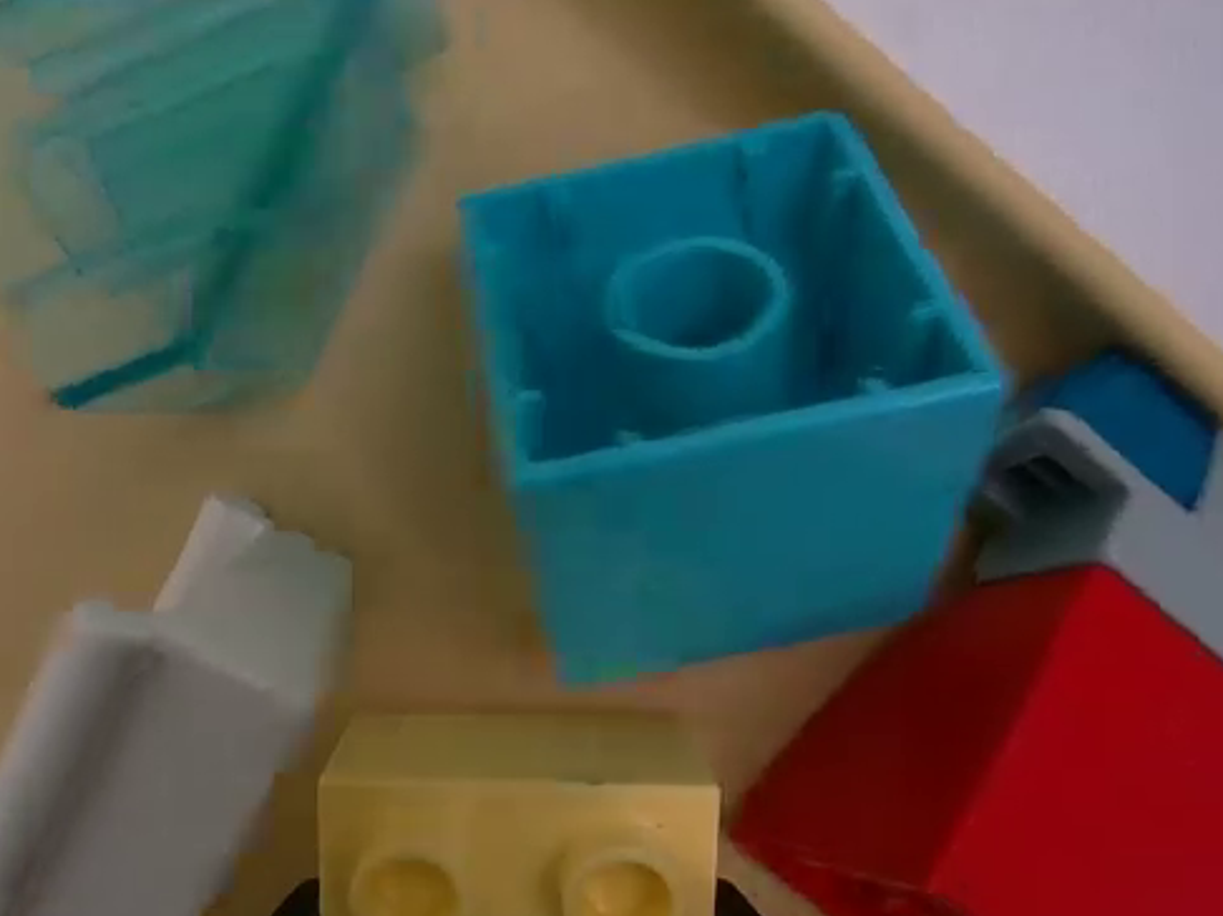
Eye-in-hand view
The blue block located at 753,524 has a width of 3.3 cm.
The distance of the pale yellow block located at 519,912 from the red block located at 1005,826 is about 3.7 cm.
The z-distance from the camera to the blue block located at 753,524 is 7.0 cm.
